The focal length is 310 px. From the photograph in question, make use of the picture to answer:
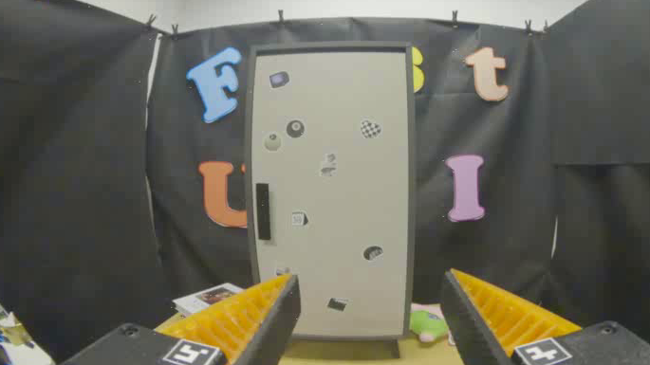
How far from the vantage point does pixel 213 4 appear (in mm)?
1397

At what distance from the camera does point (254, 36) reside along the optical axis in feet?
4.00

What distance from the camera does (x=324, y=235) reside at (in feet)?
2.28

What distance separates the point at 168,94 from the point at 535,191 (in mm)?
1687

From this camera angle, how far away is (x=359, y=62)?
657mm

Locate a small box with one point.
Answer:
[206, 298]

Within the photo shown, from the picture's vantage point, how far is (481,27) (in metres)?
1.07

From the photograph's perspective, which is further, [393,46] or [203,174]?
[203,174]

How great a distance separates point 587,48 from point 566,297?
1.21m

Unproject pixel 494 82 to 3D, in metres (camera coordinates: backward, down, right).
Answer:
(-1.085, -0.476, 0.695)

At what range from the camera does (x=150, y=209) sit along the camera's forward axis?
1267 millimetres

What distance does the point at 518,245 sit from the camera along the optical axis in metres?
1.13

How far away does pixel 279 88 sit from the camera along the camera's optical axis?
0.68 meters

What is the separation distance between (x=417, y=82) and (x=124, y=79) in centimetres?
126.9

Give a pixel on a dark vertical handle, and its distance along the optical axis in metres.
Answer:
(263, 210), 0.698 metres

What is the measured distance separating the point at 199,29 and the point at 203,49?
14.2 cm

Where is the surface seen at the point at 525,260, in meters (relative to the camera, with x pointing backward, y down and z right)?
(-1.128, 0.413, 0.866)

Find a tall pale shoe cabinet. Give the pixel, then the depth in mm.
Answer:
[331, 191], 686 mm
